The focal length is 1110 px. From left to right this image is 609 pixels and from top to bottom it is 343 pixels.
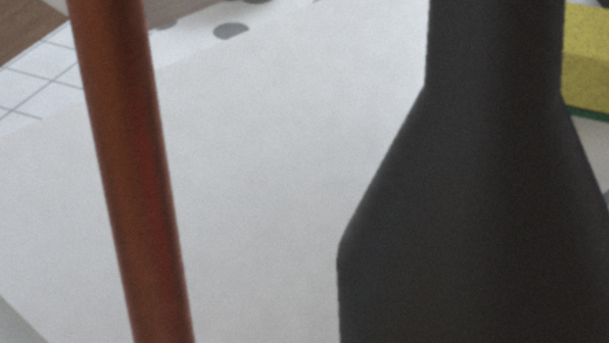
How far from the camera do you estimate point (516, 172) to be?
0.24 m

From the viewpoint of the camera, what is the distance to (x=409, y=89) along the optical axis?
677mm

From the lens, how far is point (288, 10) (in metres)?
0.79

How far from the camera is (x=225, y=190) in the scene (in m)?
0.60

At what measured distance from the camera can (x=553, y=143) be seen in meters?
0.25

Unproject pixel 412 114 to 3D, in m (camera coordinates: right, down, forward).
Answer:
(0.025, -0.013, 0.259)

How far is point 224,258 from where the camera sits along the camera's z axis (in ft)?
1.83

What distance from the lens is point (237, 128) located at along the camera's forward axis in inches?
25.67

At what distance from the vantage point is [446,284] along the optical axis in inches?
9.95

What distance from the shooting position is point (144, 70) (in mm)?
329

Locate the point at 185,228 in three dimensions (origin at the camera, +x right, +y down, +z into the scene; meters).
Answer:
(-0.061, 0.029, 0.579)
